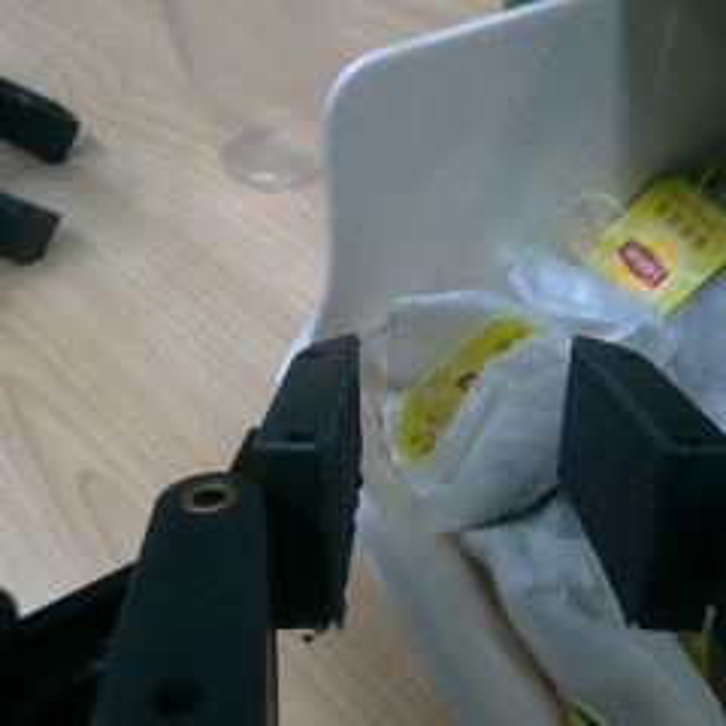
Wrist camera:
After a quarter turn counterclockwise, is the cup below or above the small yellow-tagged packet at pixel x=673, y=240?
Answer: below
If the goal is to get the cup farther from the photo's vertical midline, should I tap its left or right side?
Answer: right
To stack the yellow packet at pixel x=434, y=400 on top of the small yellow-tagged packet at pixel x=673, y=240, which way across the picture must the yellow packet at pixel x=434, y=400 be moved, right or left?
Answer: right
